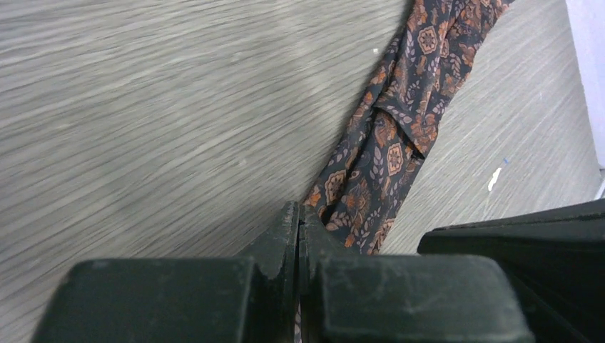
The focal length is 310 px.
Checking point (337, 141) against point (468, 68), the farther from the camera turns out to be point (468, 68).
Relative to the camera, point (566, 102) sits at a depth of 37.8 cm.
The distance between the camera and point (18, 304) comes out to 9.6 cm.
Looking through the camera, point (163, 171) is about 12.1 cm away.
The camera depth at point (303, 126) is 15.8 cm.
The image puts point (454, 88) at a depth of 22.7 cm.
